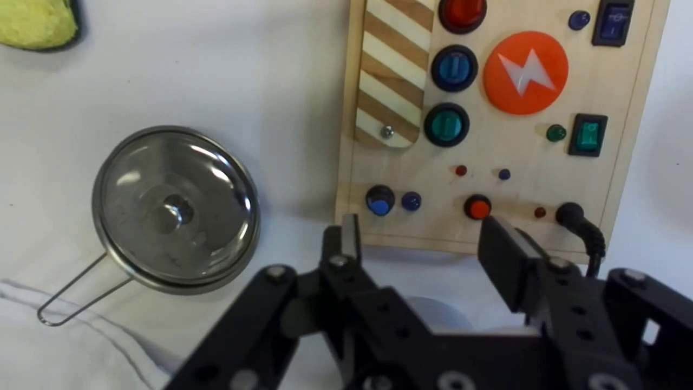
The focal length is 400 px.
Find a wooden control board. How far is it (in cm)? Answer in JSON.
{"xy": [588, 82], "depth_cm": 19.5}
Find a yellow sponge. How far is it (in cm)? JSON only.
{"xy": [39, 27], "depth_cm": 21.5}
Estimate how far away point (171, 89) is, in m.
0.237
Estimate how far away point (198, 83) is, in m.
0.236
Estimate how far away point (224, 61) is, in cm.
23.2
